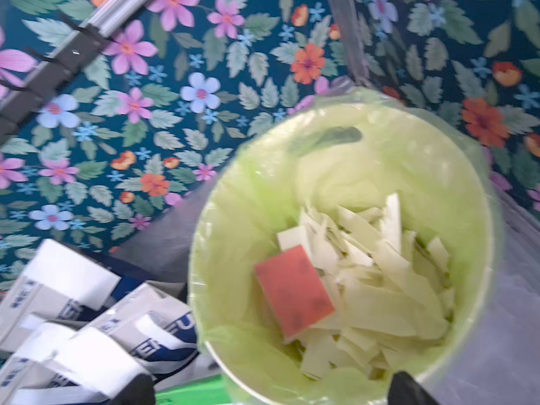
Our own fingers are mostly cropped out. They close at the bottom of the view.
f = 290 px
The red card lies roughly 0.26 m from the fingertips.
